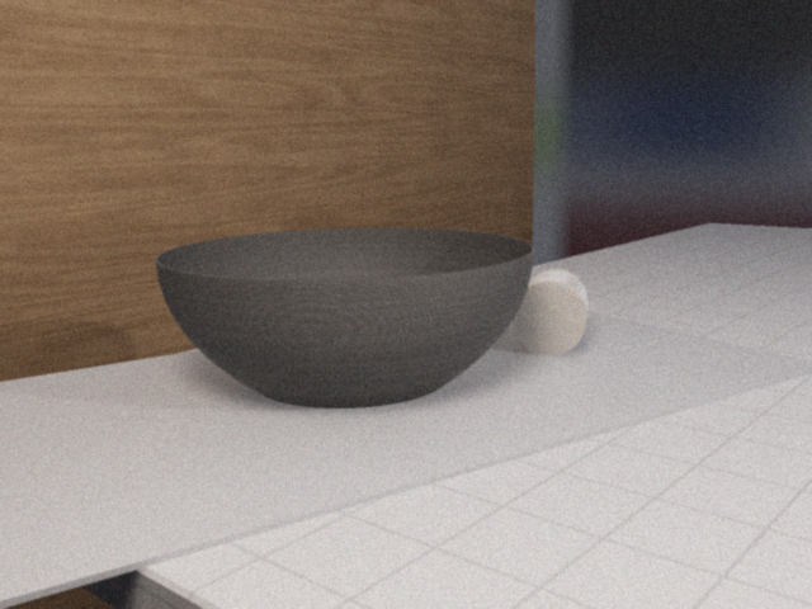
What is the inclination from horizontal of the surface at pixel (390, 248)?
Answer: 79 deg
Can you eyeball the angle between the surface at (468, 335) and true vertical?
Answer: 29 deg
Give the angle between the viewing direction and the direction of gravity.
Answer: 78 deg
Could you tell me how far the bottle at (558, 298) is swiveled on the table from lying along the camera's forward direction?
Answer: 14 deg
